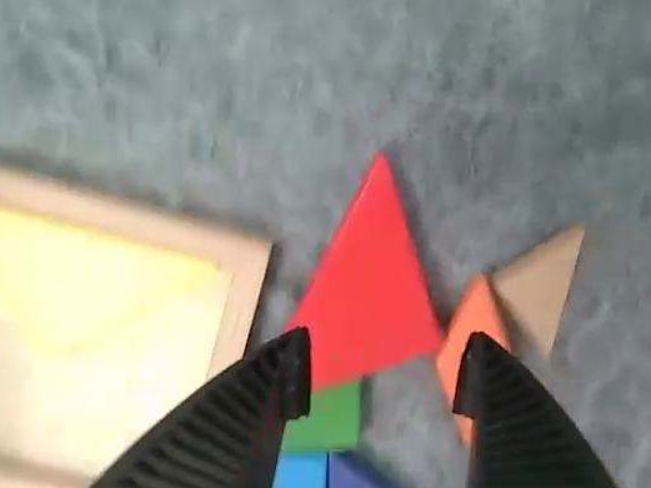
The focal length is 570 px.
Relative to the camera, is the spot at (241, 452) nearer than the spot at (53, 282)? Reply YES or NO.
YES

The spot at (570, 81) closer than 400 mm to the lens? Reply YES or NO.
YES

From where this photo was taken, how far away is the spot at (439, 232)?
188 mm

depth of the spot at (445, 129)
179 mm

